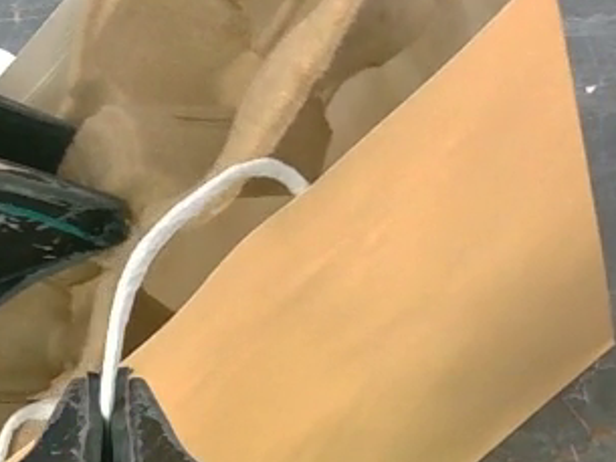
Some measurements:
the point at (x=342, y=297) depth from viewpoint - 0.25m
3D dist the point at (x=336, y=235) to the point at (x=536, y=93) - 0.06m
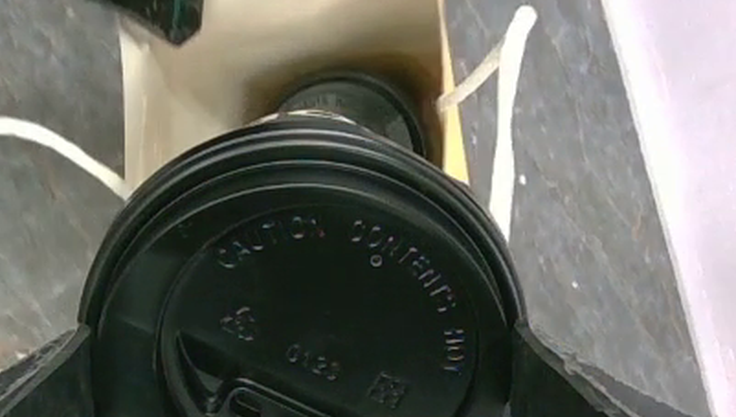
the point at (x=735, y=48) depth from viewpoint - 0.68m
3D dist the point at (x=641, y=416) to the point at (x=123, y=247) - 0.09m
